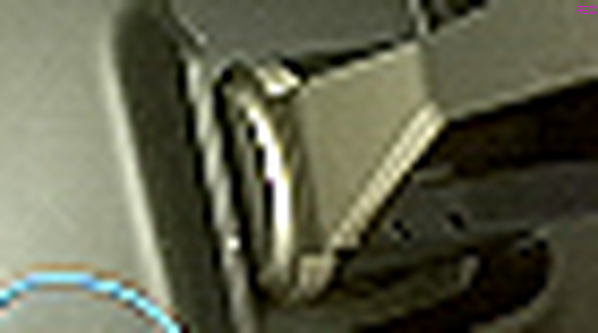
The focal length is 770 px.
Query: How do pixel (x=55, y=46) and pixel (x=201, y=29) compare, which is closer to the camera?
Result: Pixel (x=55, y=46)
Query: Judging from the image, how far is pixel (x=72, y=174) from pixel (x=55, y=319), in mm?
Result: 74 millimetres
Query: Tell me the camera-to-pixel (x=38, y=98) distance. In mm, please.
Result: 395 millimetres
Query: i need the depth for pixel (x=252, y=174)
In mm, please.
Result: 373 millimetres
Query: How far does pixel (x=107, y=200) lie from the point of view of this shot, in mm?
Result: 394 millimetres
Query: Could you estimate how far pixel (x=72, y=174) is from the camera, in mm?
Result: 391 millimetres
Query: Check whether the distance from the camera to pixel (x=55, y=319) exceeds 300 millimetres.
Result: Yes
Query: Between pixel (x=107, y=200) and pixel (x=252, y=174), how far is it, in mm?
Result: 80 millimetres
